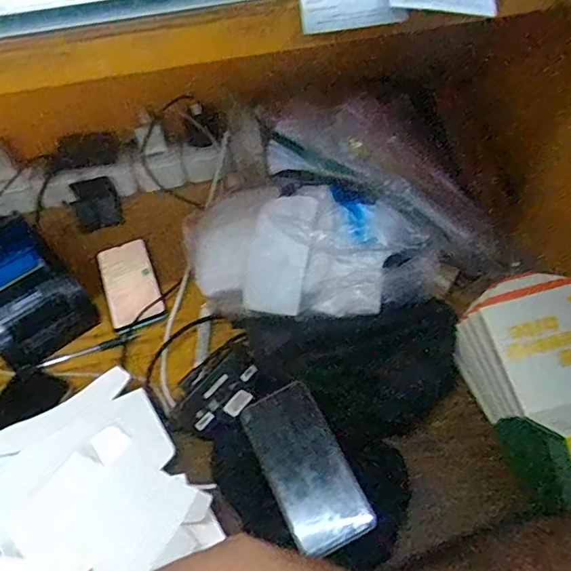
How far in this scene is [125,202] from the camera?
2.842ft

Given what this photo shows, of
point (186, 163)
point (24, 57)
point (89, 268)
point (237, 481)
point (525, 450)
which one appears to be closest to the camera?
point (24, 57)

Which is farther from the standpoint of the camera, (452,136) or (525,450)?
(452,136)

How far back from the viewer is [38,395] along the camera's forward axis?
2.138 ft

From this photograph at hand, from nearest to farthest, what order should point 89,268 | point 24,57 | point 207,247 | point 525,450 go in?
point 24,57, point 525,450, point 207,247, point 89,268

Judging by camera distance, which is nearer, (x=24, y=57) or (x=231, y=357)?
(x=24, y=57)

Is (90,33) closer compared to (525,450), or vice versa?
(90,33)

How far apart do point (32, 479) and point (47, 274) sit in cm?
25.2

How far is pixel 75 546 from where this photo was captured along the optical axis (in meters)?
0.521

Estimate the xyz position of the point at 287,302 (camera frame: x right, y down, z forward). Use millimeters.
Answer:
(2, 18, 572)

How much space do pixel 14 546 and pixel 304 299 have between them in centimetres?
37.7

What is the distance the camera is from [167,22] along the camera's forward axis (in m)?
0.404

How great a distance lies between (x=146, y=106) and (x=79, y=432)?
48.8 cm

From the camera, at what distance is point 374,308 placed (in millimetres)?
584

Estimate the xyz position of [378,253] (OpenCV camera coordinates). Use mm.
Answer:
(93, -31, 536)

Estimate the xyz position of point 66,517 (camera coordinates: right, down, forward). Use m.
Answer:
(-0.219, 0.232, 0.538)

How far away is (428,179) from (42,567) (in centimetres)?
60.8

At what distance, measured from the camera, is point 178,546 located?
1.687 feet

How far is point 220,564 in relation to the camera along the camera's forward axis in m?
0.223

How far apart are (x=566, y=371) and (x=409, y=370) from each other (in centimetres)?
15.7

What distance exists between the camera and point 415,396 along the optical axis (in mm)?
595

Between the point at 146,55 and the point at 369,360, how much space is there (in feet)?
1.232

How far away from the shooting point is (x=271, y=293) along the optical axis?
0.581 meters
